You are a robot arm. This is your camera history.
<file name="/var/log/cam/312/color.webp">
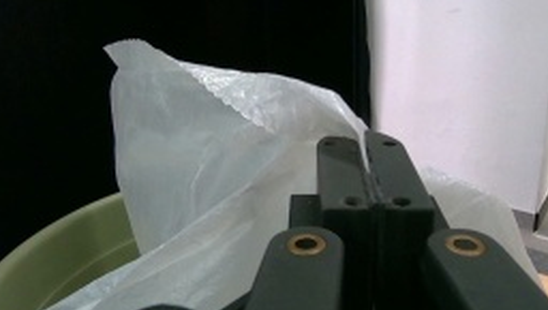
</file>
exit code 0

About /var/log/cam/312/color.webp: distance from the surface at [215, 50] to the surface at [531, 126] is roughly 1.2 m
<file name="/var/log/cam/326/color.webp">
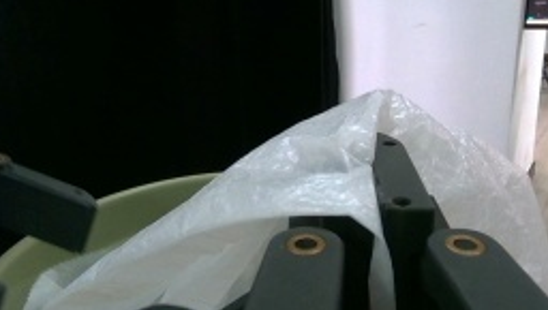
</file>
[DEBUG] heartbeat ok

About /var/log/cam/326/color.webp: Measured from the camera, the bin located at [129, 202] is 0.3 m away.
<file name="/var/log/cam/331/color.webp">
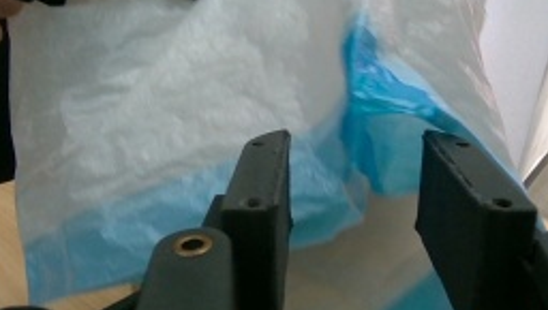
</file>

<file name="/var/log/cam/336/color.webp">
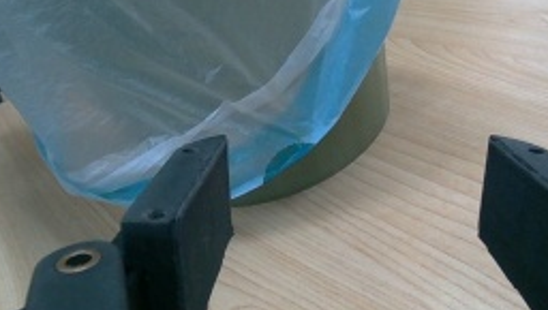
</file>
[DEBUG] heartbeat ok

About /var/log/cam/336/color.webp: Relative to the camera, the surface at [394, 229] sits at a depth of 0.2 m.
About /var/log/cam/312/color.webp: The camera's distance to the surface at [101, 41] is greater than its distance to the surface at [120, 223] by 1.0 m.
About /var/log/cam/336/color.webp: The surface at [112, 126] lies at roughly 0.2 m from the camera.
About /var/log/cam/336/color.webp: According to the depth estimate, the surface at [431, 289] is 0.2 m from the camera.
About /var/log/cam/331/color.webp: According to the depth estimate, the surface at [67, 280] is 0.2 m from the camera.
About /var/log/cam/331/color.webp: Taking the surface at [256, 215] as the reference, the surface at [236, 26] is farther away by 0.1 m.
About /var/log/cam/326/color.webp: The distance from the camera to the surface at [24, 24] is 1.2 m.
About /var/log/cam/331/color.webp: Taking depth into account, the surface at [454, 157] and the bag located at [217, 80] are 0.1 m apart.
